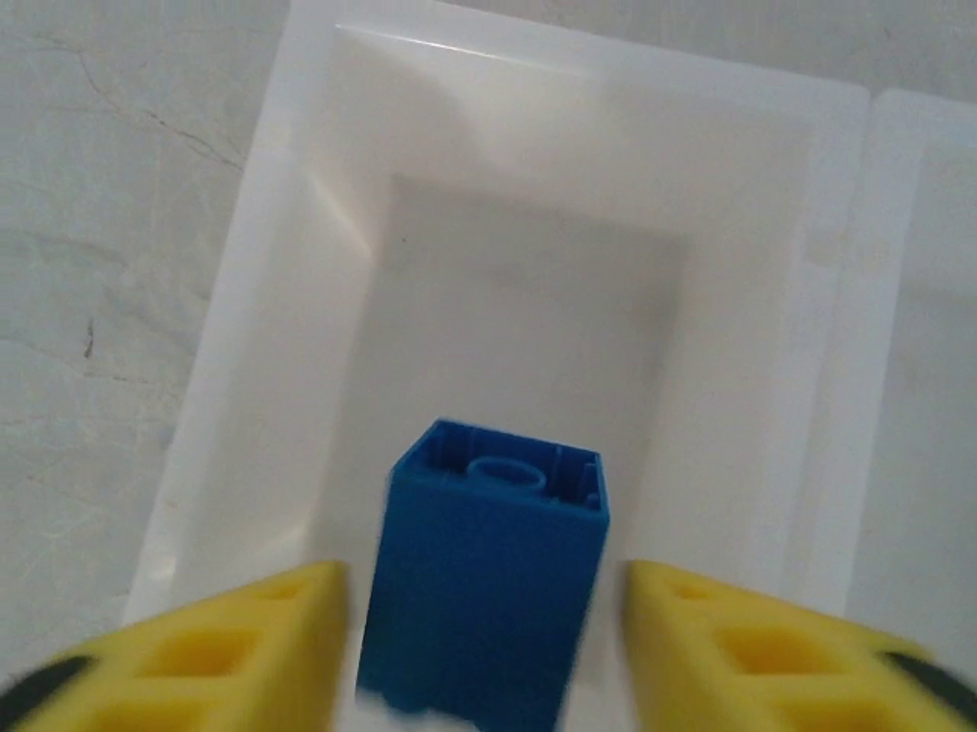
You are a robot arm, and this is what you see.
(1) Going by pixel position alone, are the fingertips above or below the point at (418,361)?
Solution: below
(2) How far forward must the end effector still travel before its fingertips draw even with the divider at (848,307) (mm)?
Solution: 40 mm
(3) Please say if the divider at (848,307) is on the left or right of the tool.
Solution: right
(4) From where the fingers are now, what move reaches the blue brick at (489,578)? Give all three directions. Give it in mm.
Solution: right: 1 mm, up: 8 mm, back: 4 mm
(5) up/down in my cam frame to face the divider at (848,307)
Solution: up
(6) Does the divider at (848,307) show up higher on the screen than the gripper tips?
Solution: yes
